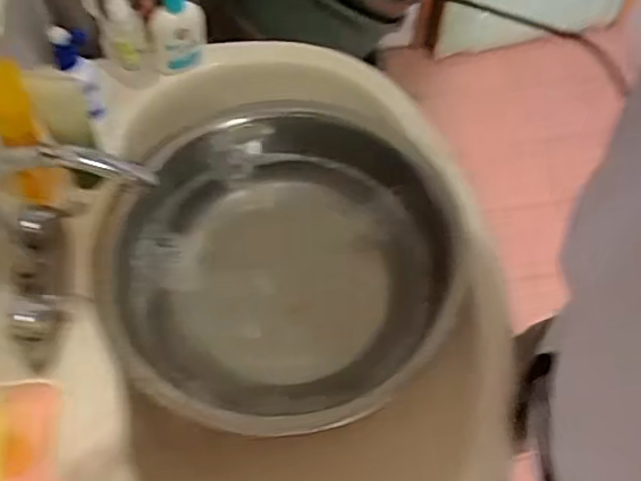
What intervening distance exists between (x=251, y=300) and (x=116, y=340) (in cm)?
14.7

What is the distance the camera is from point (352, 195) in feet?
2.546

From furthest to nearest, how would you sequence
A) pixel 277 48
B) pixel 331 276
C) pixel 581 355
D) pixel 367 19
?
1. pixel 367 19
2. pixel 277 48
3. pixel 331 276
4. pixel 581 355

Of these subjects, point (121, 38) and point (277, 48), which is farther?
point (277, 48)

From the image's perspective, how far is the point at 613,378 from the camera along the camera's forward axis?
1.051 ft

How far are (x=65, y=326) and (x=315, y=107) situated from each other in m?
0.371

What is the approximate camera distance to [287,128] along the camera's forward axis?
78.7 centimetres

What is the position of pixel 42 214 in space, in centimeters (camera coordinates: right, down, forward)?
(-27.9, -2.6, 64.1)

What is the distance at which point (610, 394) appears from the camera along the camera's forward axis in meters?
0.322

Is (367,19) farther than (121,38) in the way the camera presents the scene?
Yes

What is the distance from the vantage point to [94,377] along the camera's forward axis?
61.3 cm

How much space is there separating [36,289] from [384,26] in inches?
39.59

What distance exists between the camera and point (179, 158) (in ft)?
2.550

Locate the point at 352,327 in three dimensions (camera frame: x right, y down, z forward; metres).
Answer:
(0.035, 0.096, 0.706)

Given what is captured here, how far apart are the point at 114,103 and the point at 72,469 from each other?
0.433 m

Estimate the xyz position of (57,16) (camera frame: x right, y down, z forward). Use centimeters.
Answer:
(-39.3, -33.4, 95.2)

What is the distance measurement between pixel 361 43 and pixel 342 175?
706 millimetres

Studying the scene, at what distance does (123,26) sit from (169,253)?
260 mm

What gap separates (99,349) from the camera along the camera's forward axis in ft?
2.052

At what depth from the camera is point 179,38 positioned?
74.7cm

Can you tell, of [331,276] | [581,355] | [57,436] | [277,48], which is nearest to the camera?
[581,355]

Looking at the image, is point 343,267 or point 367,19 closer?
point 343,267

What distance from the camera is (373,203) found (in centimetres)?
76.8
